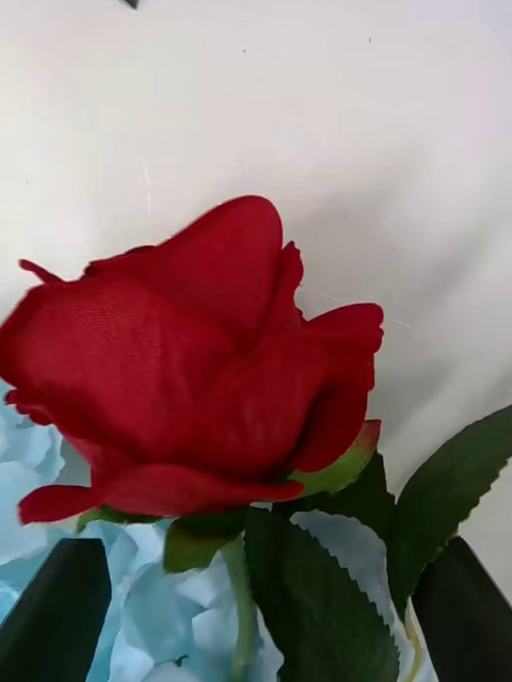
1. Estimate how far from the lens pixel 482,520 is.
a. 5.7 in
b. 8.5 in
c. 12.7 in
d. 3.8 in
a. 5.7 in
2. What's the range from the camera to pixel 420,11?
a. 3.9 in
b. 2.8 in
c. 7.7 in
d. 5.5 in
a. 3.9 in
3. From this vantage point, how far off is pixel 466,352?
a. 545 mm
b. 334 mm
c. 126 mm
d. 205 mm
c. 126 mm
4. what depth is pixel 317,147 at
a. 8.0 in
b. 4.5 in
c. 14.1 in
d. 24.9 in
b. 4.5 in
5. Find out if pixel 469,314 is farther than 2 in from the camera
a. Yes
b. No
a. Yes
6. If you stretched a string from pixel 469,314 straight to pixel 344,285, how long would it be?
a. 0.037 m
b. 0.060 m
a. 0.037 m
